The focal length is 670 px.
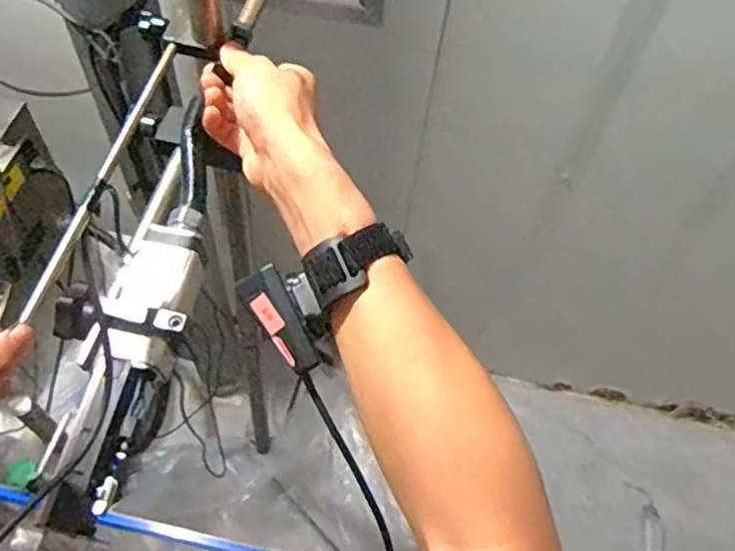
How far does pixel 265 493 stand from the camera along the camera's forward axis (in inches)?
58.38

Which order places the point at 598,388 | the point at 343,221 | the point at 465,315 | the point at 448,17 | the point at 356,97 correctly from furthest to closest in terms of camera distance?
the point at 598,388 → the point at 465,315 → the point at 356,97 → the point at 448,17 → the point at 343,221

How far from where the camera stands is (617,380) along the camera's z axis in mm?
1744

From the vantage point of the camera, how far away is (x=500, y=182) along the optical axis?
1214mm

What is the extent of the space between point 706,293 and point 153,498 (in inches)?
49.26

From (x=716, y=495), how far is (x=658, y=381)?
373mm

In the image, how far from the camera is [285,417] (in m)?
1.558

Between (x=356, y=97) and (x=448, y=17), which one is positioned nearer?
(x=448, y=17)

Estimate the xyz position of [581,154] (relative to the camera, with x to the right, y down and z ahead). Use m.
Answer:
(0.362, -0.206, 1.154)

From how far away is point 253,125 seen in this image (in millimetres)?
422

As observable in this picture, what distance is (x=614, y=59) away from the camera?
973 millimetres

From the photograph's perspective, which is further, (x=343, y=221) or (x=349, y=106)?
(x=349, y=106)

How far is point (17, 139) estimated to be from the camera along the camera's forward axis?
38.76 inches

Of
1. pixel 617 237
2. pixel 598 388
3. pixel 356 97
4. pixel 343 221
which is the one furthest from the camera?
pixel 598 388

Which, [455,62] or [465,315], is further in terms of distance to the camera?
[465,315]

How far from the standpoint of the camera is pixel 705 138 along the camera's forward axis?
3.543 ft

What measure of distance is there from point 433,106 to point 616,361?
94.7cm

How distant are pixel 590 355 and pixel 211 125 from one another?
4.705 ft

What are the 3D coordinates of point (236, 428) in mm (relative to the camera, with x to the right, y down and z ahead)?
(-318, 369, 1601)

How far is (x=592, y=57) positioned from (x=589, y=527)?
52.93 inches

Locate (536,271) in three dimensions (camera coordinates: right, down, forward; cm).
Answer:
(36.8, -0.8, 147.9)

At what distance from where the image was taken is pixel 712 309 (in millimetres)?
1493

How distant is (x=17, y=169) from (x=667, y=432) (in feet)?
5.371
